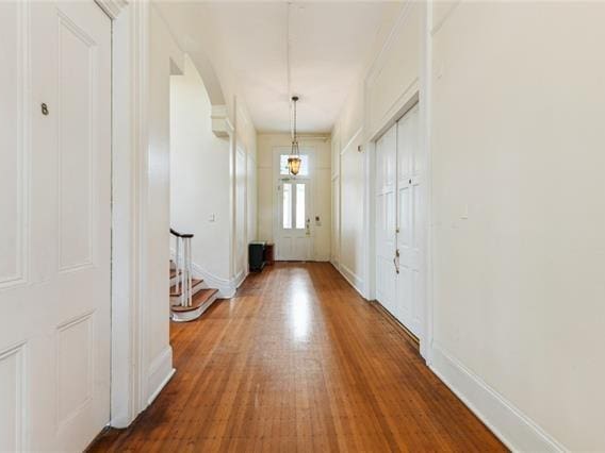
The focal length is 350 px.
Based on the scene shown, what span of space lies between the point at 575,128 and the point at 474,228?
0.85m

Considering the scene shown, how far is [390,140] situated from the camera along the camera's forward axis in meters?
4.26

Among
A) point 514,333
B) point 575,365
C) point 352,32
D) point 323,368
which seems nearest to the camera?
point 575,365

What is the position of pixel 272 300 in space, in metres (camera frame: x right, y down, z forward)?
(-0.45, 1.10, 5.11)

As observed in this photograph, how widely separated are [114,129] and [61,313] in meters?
1.00

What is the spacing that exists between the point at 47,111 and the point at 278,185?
27.1 feet

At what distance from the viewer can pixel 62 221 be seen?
1.49 meters

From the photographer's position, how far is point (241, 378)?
255 centimetres

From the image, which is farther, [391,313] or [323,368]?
[391,313]

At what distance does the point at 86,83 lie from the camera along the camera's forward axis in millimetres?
1678

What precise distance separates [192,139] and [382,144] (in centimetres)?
291

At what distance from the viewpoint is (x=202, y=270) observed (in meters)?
5.35

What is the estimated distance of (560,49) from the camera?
1.47 m

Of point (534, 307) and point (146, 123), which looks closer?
point (534, 307)

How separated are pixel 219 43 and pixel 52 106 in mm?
3433

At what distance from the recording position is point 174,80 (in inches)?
209

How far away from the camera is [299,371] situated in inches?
105

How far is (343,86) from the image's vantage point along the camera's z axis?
609 cm

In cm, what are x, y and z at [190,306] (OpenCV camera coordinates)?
(-135, 97, 413)

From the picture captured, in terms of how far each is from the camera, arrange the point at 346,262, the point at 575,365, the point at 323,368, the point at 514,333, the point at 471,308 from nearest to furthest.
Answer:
1. the point at 575,365
2. the point at 514,333
3. the point at 471,308
4. the point at 323,368
5. the point at 346,262

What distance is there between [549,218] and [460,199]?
78cm

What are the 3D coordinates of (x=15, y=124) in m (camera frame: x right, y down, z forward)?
(-1.03, -0.37, 1.22)
